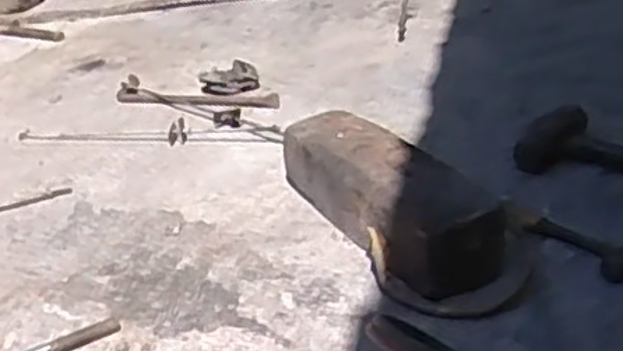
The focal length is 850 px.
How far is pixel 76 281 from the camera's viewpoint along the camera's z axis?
120.8cm

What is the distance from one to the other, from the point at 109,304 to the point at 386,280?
382 mm

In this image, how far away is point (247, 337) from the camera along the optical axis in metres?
1.079

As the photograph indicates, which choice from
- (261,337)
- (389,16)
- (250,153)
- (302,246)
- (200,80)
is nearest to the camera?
(261,337)

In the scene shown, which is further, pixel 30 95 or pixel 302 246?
pixel 30 95

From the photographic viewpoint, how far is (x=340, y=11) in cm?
225.8

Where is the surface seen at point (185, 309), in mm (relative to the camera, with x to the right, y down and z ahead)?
(-171, 182, 1140)

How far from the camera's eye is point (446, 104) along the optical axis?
168.2cm

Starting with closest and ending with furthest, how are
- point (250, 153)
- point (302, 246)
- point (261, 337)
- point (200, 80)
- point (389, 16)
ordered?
point (261, 337) → point (302, 246) → point (250, 153) → point (200, 80) → point (389, 16)

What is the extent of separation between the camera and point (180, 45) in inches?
82.49

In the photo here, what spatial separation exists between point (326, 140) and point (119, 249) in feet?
1.171

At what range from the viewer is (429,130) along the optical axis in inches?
61.65

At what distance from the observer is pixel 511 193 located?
4.590 ft

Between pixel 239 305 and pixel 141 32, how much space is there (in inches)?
50.98

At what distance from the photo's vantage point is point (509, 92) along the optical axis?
169.5 centimetres

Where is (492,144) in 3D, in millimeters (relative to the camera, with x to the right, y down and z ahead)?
(297, -50, 1434)

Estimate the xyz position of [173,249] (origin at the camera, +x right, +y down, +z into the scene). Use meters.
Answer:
(-0.208, 0.112, 1.275)

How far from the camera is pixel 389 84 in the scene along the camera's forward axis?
1.771 m

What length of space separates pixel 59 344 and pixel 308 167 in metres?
0.470

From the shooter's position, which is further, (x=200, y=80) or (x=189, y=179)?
(x=200, y=80)

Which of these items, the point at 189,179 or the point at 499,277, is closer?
the point at 499,277

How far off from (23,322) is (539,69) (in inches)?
46.33

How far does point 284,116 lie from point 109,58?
0.652 metres
